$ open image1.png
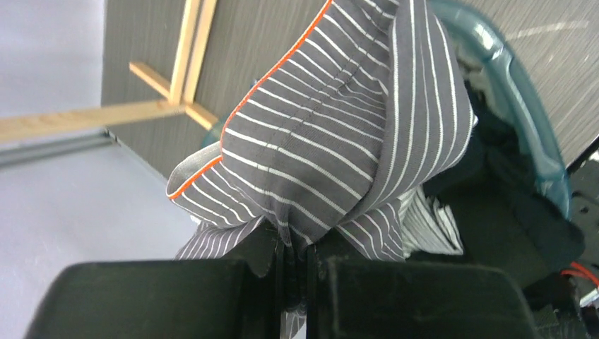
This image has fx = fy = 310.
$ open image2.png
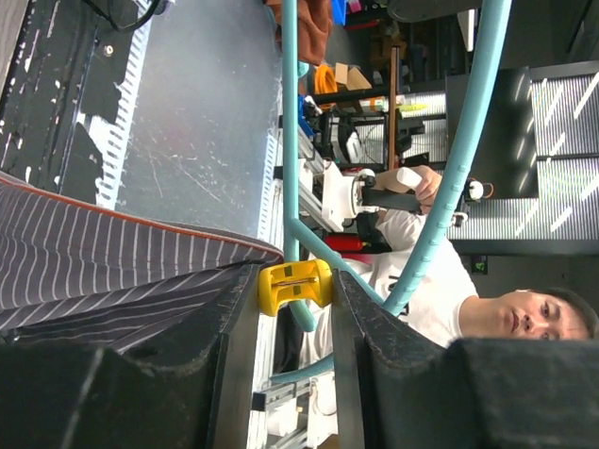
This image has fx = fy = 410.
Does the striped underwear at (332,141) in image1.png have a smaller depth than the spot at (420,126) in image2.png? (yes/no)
yes
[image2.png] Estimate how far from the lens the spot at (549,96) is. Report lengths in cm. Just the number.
380.0
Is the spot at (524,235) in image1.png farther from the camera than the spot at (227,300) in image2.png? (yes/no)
yes
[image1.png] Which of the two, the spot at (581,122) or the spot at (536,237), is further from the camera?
spot at (581,122)
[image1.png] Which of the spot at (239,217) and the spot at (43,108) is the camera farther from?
spot at (43,108)
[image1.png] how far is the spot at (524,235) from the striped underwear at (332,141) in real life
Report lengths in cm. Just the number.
18.7
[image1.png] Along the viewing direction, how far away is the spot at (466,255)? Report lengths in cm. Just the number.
23.8
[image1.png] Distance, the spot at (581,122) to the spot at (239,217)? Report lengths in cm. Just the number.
31.2
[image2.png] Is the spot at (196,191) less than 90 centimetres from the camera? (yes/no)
yes
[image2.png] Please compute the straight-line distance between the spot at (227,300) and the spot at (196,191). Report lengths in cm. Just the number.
47.9
